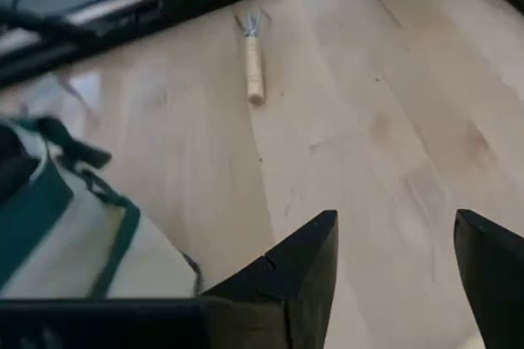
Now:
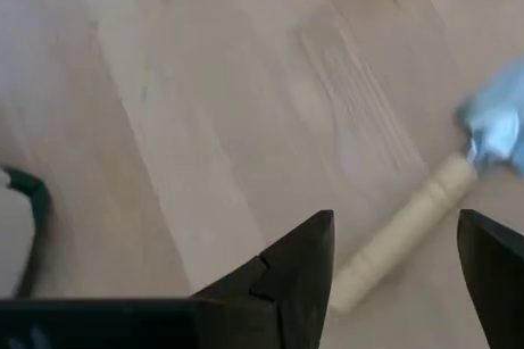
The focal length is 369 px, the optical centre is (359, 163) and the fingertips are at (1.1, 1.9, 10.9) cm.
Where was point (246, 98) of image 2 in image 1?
[363, 221]
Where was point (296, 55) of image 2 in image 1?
[403, 195]
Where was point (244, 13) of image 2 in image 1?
[368, 164]
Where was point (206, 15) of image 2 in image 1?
[340, 162]
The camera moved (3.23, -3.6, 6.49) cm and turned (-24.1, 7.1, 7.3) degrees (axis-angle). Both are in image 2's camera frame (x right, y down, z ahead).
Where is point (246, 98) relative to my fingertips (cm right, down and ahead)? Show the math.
Same point in image 1: (363, 221)
Lens distortion: small
Without the rotation = (363, 221) rotated by (24.1, -7.1, -7.3) degrees = (313, 65)
Disparity in x = 313 - 246 = 67 px
Pixels from centre = 313 - 359 = -46 px
Depth = (focal length · move right - pixels from centre · move ahead) / disparity = (369 · 3.23 - (-46) · 6.49) / 67 = (1191.87 - (-298.54)) / 67 = 1490.41 / 67 = 22.2 cm
Right of the camera = (x - centre x) · depth / focal length = (246 - 359) · 22.2 / 369 = -6.8 cm
Down from the camera = (y - centre y) · depth / focal length = (98 - 163) · 22.2 / 369 = -3.9 cm
Offset = (right, down, depth) - fingertips = (-6.8, -3.9, 22.2) - (1.1, 1.9, 10.9) = (-7.9, -5.8, 11.3) cm
Between the fingers? no
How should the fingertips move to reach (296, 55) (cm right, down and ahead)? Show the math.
Same point in image 1: (403, 195)
Lens distortion: small
Without the rotation = (403, 195) rotated by (24.1, -7.1, -7.3) degrees = (351, 32)
Disparity in x = 351 - 296 = 55 px
Pixels from centre = 351 - 359 = -8 px
Depth = (focal length · move right - pixels from centre · move ahead) / disparity = (369 · 3.23 - (-8) · 6.49) / 55 = (1191.87 - (-51.92)) / 55 = 1243.79 / 55 = 22.6 cm
Right of the camera = (x - centre x) · depth / focal length = (296 - 359) · 22.6 / 369 = -3.9 cm
Down from the camera = (y - centre y) · depth / focal length = (55 - 163) · 22.6 / 369 = -6.6 cm
Offset = (right, down, depth) - fingertips = (-3.9, -6.6, 22.6) - (1.1, 1.9, 10.9) = (-5.0, -8.5, 11.7) cm
Between the fingers? no
